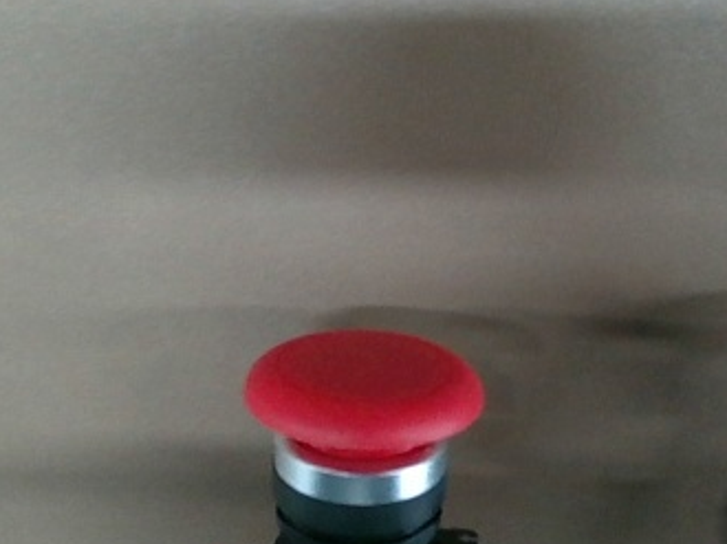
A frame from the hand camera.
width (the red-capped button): 3.8 cm
